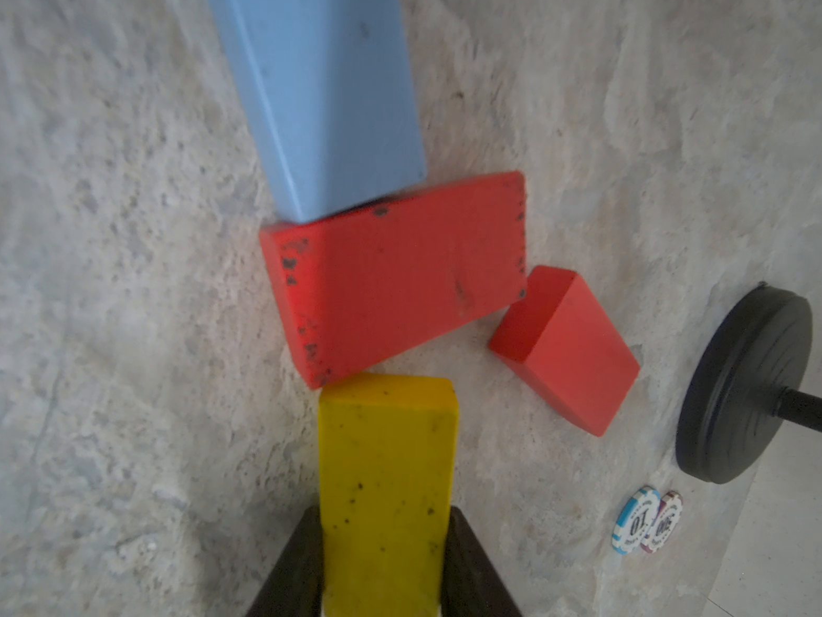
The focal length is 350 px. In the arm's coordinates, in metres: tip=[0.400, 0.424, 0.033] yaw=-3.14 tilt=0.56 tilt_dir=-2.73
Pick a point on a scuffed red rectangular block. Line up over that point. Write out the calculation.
Scuffed red rectangular block: at (396, 280)
Where the gripper would land: (380, 520)
Offset right in the image ≈ -0.002 m
Offset up in the image ≈ 0.062 m
Image right, in the arm's axes = (cos(yaw), sin(yaw)) = (cos(-3.14), sin(-3.14)) = (-1.000, -0.002)
Image up, in the arm's axes = (-sin(yaw), cos(yaw)) = (0.002, -1.000)
Move = offset right · image right + offset up · image up = -0.002 · (-1.000, -0.002) + 0.062 · (0.002, -1.000) = (0.002, -0.062) m
Target = tip + move = (0.400, 0.424) + (0.002, -0.062) = (0.402, 0.362) m
Length of the move = √(0.002² + (-0.062)²) = 0.062 m
Already lined up (within 0.02 m)? 0.062 ≥ 0.02, so no
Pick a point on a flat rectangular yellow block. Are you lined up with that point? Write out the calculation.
Flat rectangular yellow block: at (385, 466)
Where the gripper would land: (380, 520)
Offset right in the image ≈ -0.005 m
Offset up in the image ≈ 0.024 m
Image right, in the arm's axes = (cos(yaw), sin(yaw)) = (cos(-3.14), sin(-3.14)) = (-1.000, -0.002)
Image up, in the arm's axes = (-sin(yaw), cos(yaw)) = (0.002, -1.000)
Move = offset right · image right + offset up · image up = -0.005 · (-1.000, -0.002) + 0.024 · (0.002, -1.000) = (0.005, -0.024) m
Target = tip + move = (0.400, 0.424) + (0.005, -0.024) = (0.405, 0.400) m
Length of the move = √(0.005² + (-0.024)²) = 0.025 m
Lined up (within 0.02 m)? 0.025 ≥ 0.02, so no
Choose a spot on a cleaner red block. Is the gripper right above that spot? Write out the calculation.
Cleaner red block: at (565, 346)
Where the gripper would land: (380, 520)
Offset right in the image ≈ 0.057 m
Offset up in the image ≈ 0.040 m
Image right, in the arm's axes = (cos(yaw), sin(yaw)) = (cos(-3.14), sin(-3.14)) = (-1.000, -0.002)
Image up, in the arm's axes = (-sin(yaw), cos(yaw)) = (0.002, -1.000)
Move = offset right · image right + offset up · image up = 0.057 · (-1.000, -0.002) + 0.040 · (0.002, -1.000) = (-0.057, -0.040) m
Target = tip + move = (0.400, 0.424) + (-0.057, -0.040) = (0.343, 0.384) m
Length of the move = √((-0.057)² + (-0.040)²) = 0.070 m
Lined up (within 0.02 m)? 0.070 ≥ 0.02, so no
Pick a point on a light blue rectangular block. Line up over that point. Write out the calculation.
Light blue rectangular block: at (325, 96)
Where the gripper would land: (380, 520)
Offset right in the image ≈ -0.016 m
Offset up in the image ≈ 0.091 m
Image right, in the arm's axes = (cos(yaw), sin(yaw)) = (cos(-3.14), sin(-3.14)) = (-1.000, -0.002)
Image up, in the arm's axes = (-sin(yaw), cos(yaw)) = (0.002, -1.000)
Move = offset right · image right + offset up · image up = -0.016 · (-1.000, -0.002) + 0.091 · (0.002, -1.000) = (0.016, -0.091) m
Target = tip + move = (0.400, 0.424) + (0.016, -0.091) = (0.416, 0.333) m
Length of the move = √(0.016² + (-0.091)²) = 0.092 m
Already lined up (within 0.02 m)? 0.092 ≥ 0.02, so no
